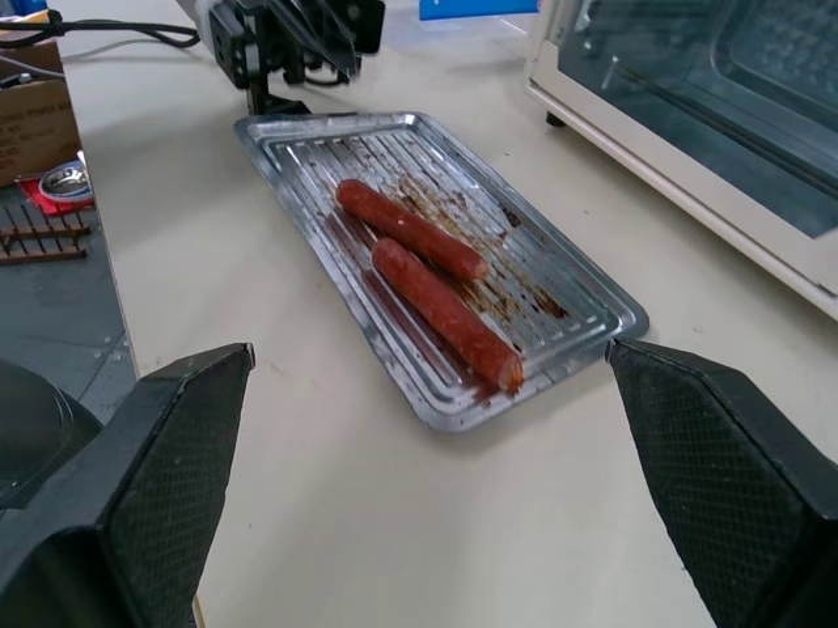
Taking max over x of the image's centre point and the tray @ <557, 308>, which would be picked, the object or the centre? The object
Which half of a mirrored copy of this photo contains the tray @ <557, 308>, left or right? Left
